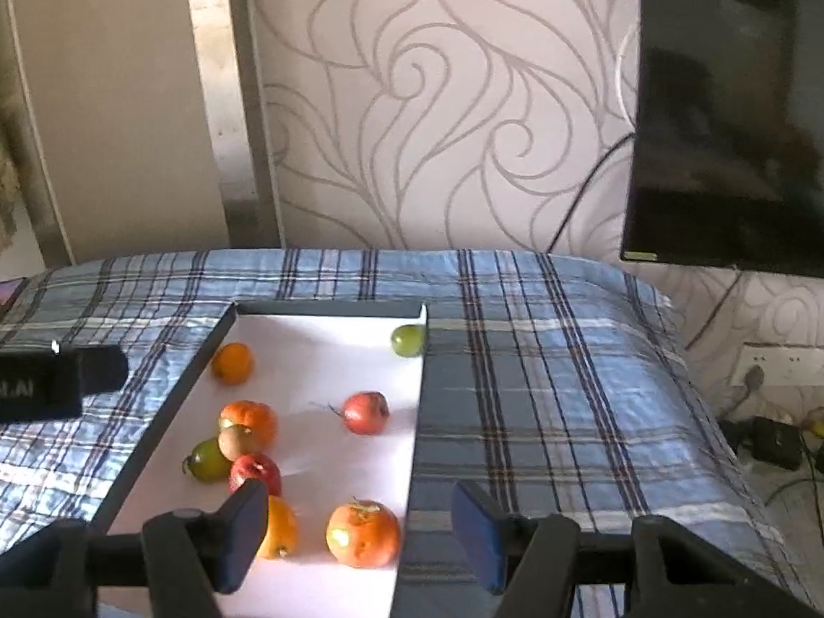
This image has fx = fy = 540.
**In this image, is the orange-red fruit seen at column 364, row 534 narrower than 6 centimeters?
1. Yes
2. No**
1

**Distance from the white tray seen at column 337, row 357 to the wall socket seen at column 799, row 364?
1. 43 centimeters
2. 162 centimeters
3. 84 centimeters**
3

